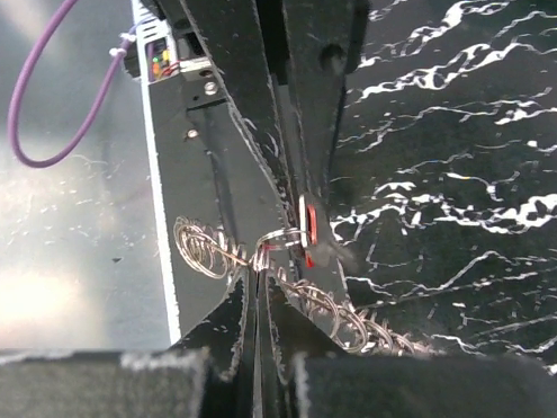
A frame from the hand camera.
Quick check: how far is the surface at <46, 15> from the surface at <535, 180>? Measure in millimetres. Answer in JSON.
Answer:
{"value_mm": 609}
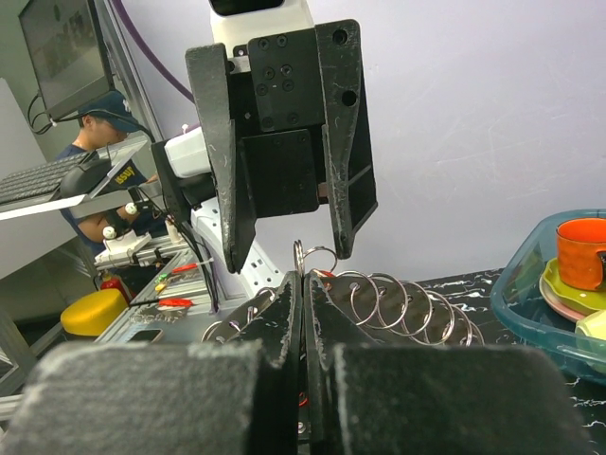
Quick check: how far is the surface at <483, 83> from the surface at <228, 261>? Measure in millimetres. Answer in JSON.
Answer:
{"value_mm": 645}
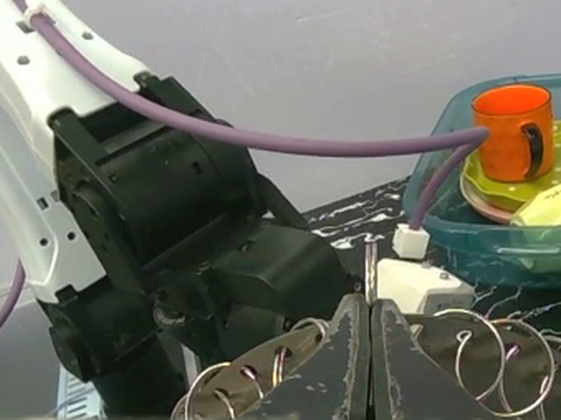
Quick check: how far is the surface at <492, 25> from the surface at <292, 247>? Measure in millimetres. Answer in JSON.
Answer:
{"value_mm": 657}
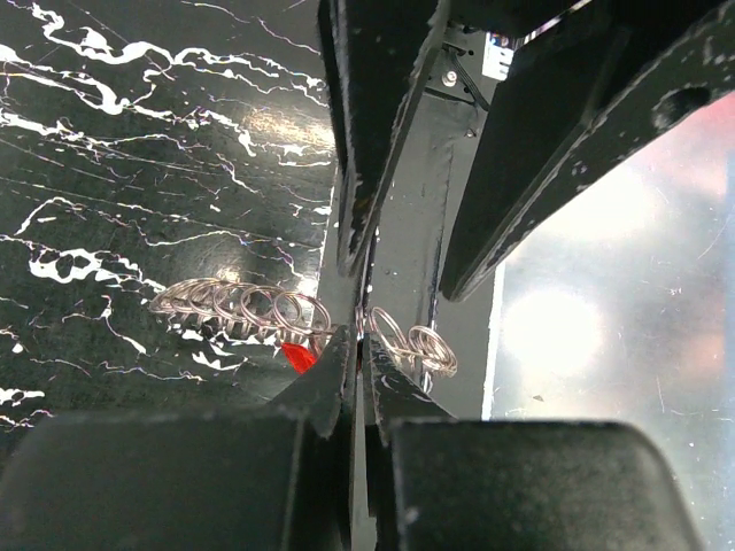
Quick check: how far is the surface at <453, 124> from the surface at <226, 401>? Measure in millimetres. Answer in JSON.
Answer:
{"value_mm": 313}
